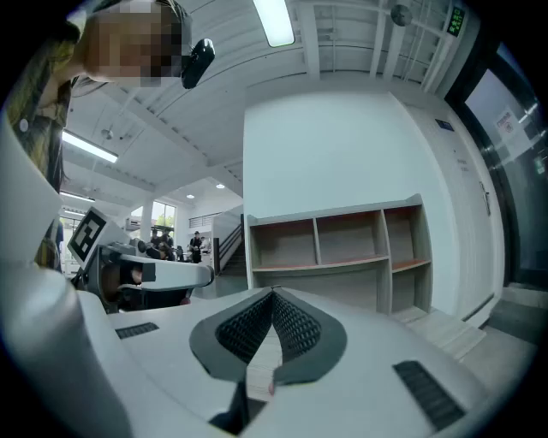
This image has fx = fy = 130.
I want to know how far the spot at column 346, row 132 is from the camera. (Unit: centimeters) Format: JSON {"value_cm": 70.6}
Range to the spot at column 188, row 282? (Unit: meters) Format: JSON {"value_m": 0.112}
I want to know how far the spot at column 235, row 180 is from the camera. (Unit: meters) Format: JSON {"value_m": 3.067}
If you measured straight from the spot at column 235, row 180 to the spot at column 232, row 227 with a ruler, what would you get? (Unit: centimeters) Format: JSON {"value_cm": 272.3}
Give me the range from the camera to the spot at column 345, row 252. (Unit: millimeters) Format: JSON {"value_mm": 611}
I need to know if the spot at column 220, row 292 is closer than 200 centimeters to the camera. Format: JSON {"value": false}
